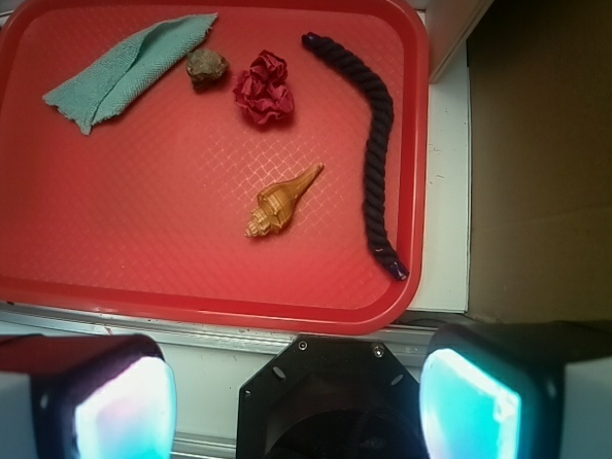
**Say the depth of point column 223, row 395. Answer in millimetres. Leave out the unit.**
291

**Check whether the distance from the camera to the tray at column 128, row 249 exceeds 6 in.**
yes

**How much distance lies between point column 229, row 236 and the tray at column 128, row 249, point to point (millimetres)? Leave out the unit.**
93

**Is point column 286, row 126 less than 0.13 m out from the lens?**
no

